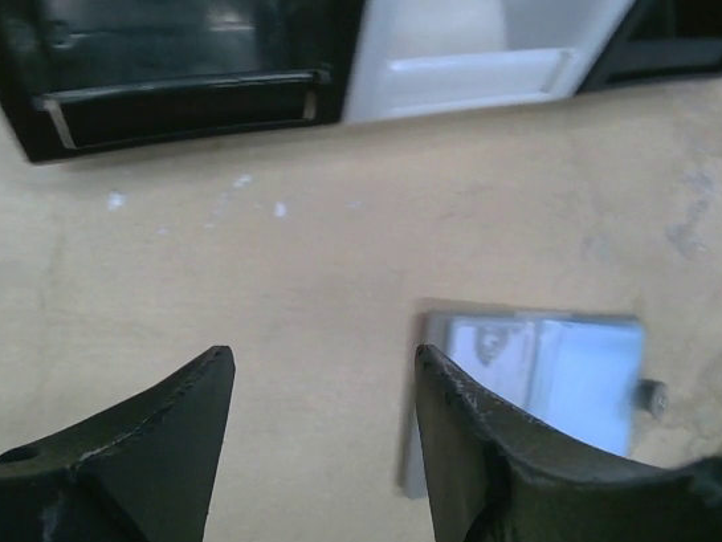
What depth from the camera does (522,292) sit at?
29.9 centimetres

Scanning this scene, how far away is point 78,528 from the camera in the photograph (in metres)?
0.059

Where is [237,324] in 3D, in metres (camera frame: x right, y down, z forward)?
(-0.058, 0.025, 0.241)

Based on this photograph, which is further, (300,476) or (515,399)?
(515,399)

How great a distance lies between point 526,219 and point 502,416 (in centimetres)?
22.1

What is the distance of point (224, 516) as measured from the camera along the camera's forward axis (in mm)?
250

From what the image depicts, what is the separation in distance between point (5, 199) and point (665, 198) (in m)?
0.363

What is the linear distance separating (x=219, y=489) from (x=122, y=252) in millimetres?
122

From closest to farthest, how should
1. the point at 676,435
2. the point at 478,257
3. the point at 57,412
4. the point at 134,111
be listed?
1. the point at 134,111
2. the point at 57,412
3. the point at 478,257
4. the point at 676,435

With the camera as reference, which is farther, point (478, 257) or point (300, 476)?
point (478, 257)

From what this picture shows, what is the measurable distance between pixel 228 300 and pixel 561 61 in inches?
7.44

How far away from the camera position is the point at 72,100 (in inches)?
6.54

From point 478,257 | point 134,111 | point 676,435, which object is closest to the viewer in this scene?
point 134,111

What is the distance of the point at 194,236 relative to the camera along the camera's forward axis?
229 millimetres

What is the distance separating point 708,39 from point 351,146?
197 mm

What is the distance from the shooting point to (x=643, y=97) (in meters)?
0.315

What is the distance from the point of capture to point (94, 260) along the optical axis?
0.216 m

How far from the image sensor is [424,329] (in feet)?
0.913

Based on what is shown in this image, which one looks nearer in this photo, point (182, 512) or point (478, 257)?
point (182, 512)

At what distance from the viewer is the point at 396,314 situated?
0.271 meters

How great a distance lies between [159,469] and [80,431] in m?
0.014

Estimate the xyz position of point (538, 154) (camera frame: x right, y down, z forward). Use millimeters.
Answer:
(100, -66, 292)

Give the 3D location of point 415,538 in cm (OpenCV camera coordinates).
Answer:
(3.1, 15.2, 29.2)
